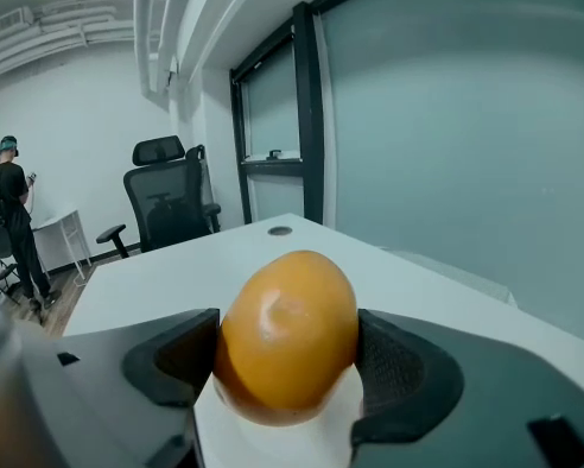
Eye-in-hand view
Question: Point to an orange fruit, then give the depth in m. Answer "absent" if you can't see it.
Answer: 287,330, 0.067 metres

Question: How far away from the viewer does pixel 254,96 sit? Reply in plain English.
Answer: Depth: 1.214 metres.

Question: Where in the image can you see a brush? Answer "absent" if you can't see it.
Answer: absent

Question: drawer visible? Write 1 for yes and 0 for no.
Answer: 0

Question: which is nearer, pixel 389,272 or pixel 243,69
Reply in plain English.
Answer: Pixel 389,272 is closer to the camera.

